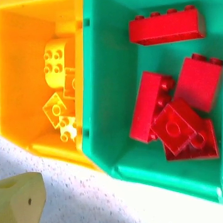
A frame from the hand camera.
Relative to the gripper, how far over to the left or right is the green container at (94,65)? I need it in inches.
Left by 1.5 inches
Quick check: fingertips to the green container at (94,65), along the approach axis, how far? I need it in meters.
0.116 meters
